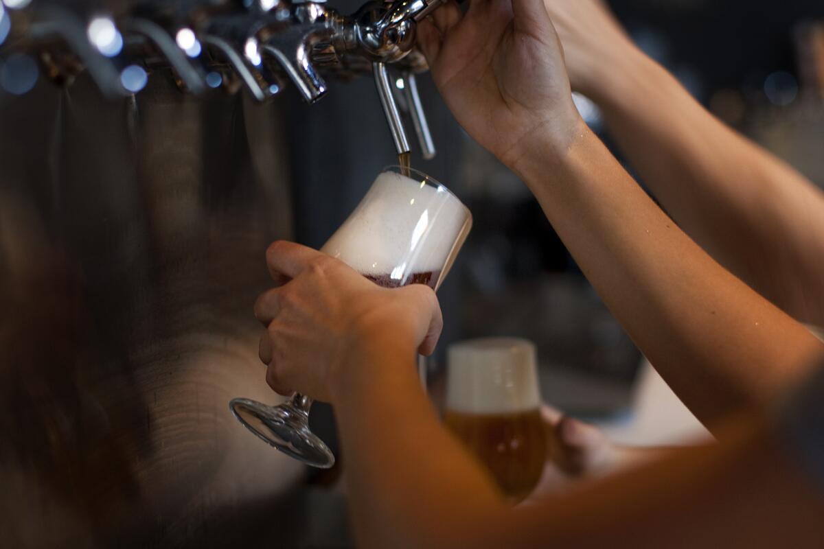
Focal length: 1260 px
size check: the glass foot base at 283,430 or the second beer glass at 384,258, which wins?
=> The second beer glass, in real size.
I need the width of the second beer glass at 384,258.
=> About 2.9 in across.
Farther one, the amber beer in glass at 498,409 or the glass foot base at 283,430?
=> Farther: the amber beer in glass
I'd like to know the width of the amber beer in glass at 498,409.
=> 3.0 in, roughly.
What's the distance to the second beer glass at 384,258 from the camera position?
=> 30.1 in or so.
